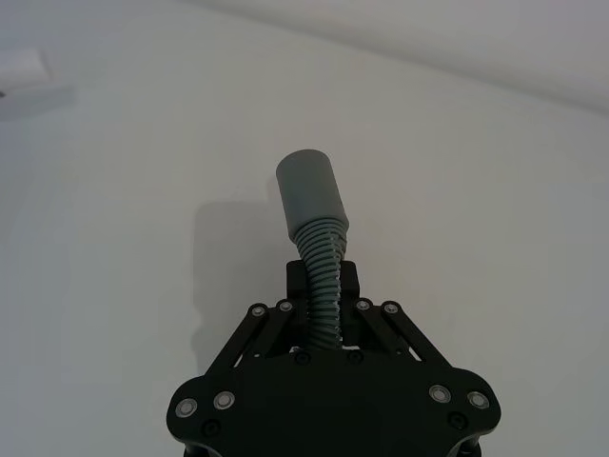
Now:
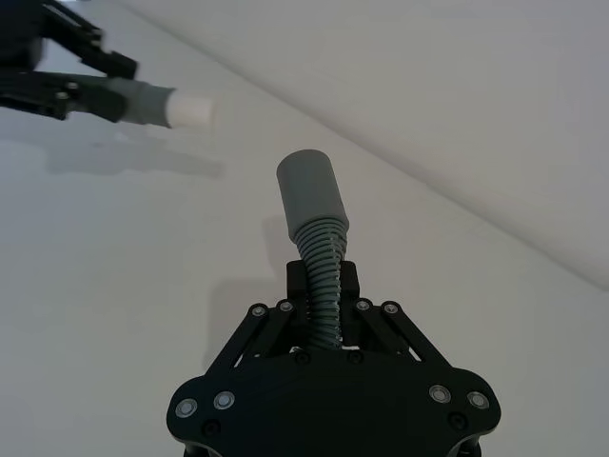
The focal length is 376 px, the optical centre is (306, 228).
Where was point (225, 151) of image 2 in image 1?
[71, 76]
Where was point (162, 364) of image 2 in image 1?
[75, 380]
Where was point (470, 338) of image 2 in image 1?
[437, 208]
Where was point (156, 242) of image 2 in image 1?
[14, 228]
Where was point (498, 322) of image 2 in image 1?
[462, 178]
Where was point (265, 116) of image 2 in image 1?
[112, 12]
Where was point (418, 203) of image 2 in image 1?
[336, 67]
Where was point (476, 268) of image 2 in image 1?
[423, 123]
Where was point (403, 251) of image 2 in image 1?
[335, 132]
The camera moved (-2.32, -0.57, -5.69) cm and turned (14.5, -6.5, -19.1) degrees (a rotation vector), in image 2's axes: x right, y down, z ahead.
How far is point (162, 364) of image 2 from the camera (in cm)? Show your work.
In image 1: (75, 380)
Lens distortion: small
Without the rotation = (75, 380) rotated by (-14.5, 6.5, 19.1) degrees = (54, 401)
Parallax in x = 54 - 162 = -108 px
Pixels from centre = 54 - 306 = -252 px
Depth = (focal length * move right - pixels from centre * move ahead) / parallax = (376 * (-2.32) - (-252) * (-5.69)) / (-108) = (-872.32 - 1433.88) / (-108) = -2306.2 / (-108) = 21.4 cm
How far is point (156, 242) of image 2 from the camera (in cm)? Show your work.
In image 1: (14, 228)
Lens distortion: small
Without the rotation = (14, 228) rotated by (-14.5, 6.5, 19.1) degrees = (76, 236)
Parallax in x = 76 - 156 = -80 px
Pixels from centre = 76 - 306 = -230 px
Depth = (focal length * move right - pixels from centre * move ahead) / parallax = (376 * (-2.32) - (-230) * (-5.69)) / (-80) = (-872.32 - 1308.7) / (-80) = -2181.02 / (-80) = 27.3 cm
